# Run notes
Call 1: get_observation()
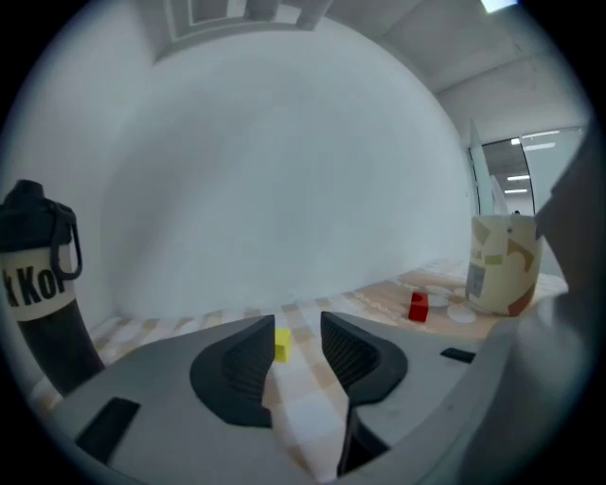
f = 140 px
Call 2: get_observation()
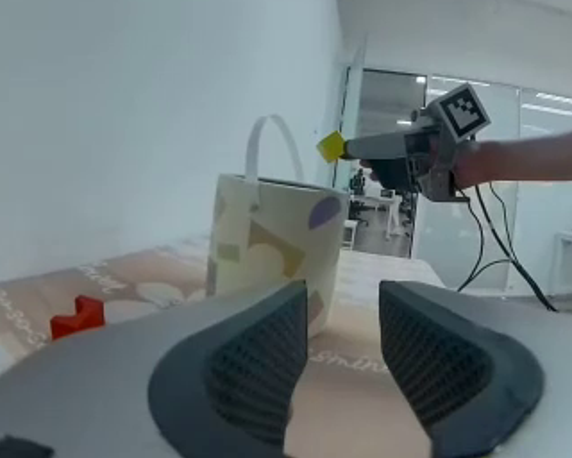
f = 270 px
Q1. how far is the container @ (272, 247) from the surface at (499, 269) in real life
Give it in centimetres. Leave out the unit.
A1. 345.9

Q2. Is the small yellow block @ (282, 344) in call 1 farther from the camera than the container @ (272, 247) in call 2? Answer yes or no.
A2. No

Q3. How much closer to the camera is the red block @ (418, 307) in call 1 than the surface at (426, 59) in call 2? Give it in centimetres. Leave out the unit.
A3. 202.5

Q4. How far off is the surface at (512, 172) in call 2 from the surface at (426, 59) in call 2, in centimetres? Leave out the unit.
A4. 283.0

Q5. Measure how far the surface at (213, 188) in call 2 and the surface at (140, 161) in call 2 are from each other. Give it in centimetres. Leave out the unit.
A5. 28.0

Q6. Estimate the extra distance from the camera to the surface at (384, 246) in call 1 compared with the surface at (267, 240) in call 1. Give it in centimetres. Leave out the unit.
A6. 11.9

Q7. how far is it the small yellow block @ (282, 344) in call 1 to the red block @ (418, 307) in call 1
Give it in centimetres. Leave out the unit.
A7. 22.2

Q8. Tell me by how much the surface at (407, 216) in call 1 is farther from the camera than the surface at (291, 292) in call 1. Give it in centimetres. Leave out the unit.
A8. 14.1

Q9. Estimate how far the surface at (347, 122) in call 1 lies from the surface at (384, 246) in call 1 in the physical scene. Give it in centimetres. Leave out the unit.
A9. 37.3

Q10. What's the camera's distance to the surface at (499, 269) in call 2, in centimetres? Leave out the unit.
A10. 266.1

